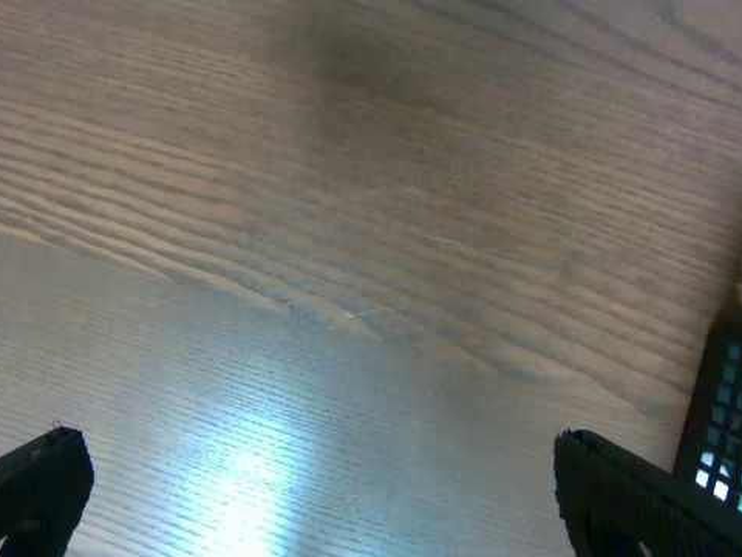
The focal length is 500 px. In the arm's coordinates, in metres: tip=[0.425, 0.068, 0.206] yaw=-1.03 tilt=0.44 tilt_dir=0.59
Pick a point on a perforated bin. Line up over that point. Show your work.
Perforated bin: at (739, 455)
Spot straight below the gripper: (321, 329)
Error right in the picture ≈ 0.231 m
Error up in the picture ≈ -0.064 m
Picture right, in the arm's axes = (cos(yaw), sin(yaw)) = (cos(-1.03), sin(-1.03)) = (0.515, -0.857)
Picture up, in the arm's axes = (-sin(yaw), cos(yaw)) = (0.857, 0.515)
Move = error right × picture right + error up × picture up = 0.231 × (0.515, -0.857) + (-0.064) × (0.857, 0.515) = (0.064, -0.231) m
Target = tip + move = (0.425, 0.068) + (0.064, -0.231) = (0.489, -0.163) m
Length of the move = √(0.064² + (-0.231)²) = 0.240 m
Lined up already (within 0.02 m)? 0.240 ≥ 0.02, so no
